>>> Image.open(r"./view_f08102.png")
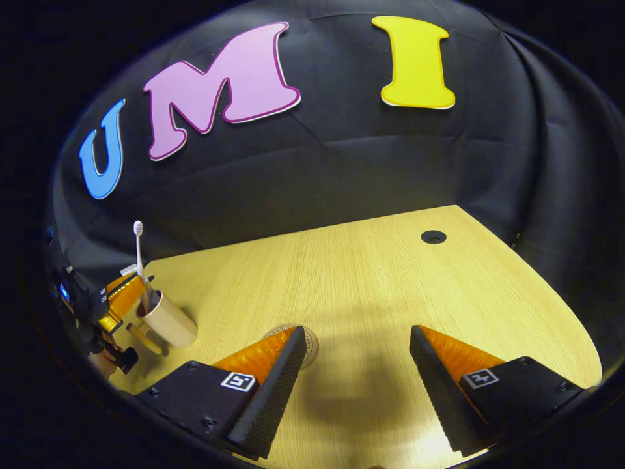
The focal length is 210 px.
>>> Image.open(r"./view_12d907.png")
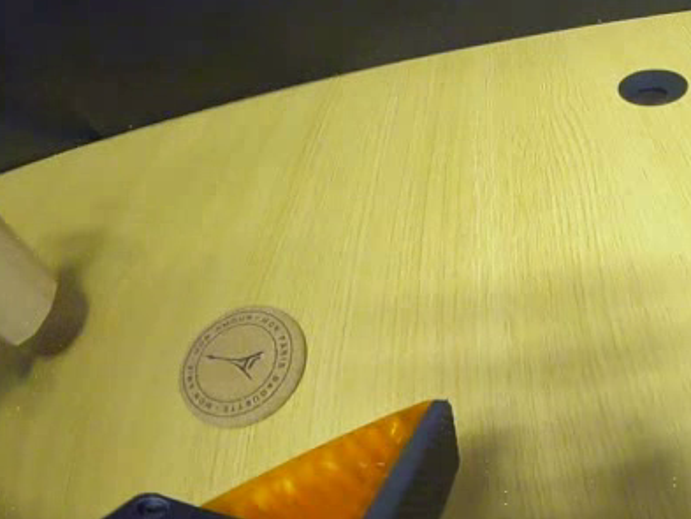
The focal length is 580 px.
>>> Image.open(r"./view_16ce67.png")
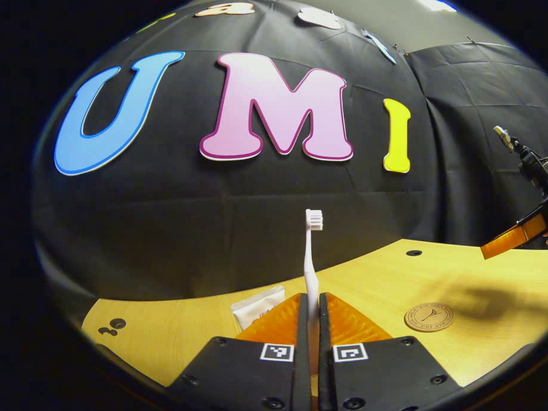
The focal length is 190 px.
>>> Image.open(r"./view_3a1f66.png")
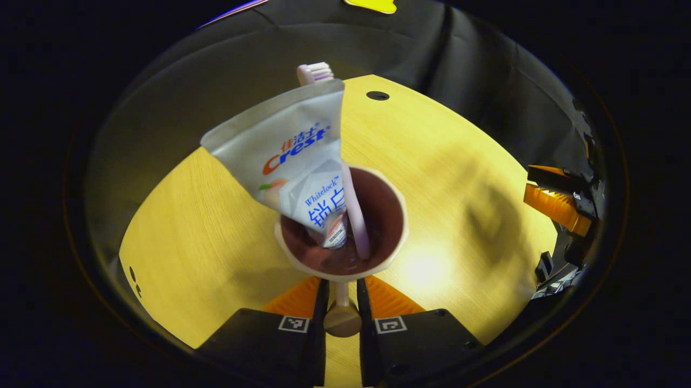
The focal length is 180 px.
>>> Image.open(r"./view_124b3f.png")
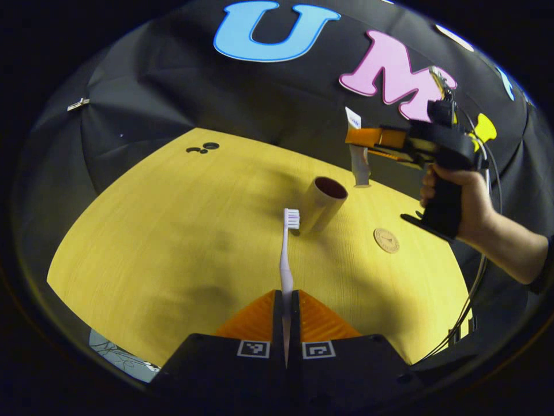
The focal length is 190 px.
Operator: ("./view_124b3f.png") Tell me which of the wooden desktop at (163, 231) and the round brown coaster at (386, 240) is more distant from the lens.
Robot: The round brown coaster.
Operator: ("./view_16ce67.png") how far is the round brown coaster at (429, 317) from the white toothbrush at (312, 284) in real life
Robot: 9.4in.
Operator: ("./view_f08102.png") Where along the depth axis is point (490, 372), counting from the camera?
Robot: 1.8in.
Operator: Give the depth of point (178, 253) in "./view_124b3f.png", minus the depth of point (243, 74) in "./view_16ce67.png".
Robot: -2.4in.
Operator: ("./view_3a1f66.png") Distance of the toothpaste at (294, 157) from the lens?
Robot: 2.2in.
